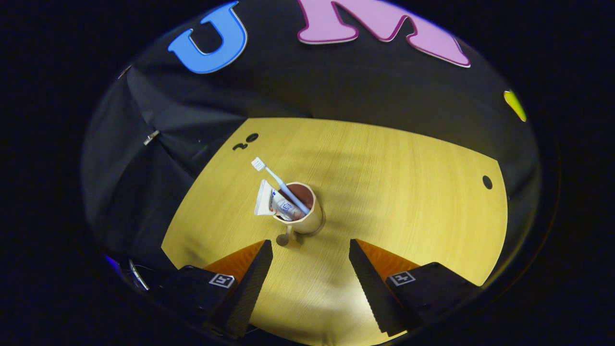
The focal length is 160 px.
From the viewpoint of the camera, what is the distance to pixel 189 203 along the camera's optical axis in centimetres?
46.0

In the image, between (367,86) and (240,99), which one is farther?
(240,99)

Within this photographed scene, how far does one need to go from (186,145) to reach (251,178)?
60.0 centimetres

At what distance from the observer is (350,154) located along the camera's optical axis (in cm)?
41.3

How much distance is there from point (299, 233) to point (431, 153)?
1.433 feet

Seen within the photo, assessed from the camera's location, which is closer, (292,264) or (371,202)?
(292,264)

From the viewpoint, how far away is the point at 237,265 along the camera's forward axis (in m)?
0.090

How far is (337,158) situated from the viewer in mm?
414

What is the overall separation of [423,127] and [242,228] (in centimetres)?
60.2

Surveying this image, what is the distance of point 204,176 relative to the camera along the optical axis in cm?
50.3

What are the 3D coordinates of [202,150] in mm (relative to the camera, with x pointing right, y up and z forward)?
(-611, 179, 739)

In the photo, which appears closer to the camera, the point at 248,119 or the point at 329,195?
the point at 329,195

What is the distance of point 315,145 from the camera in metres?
0.462

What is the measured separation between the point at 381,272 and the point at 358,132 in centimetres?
45.4

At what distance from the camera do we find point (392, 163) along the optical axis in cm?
35.9

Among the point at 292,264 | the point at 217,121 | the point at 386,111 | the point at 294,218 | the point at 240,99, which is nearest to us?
the point at 294,218

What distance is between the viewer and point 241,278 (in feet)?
0.238

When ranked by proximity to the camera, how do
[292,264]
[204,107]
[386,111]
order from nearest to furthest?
[292,264], [386,111], [204,107]

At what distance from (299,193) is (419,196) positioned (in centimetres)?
27.7

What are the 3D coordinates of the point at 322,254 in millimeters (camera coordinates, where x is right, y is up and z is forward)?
(30, -178, 280)

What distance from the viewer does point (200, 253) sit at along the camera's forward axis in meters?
0.339

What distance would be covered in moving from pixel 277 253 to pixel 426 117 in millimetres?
542

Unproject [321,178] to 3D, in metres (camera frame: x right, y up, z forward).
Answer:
(0.035, -0.001, 0.389)
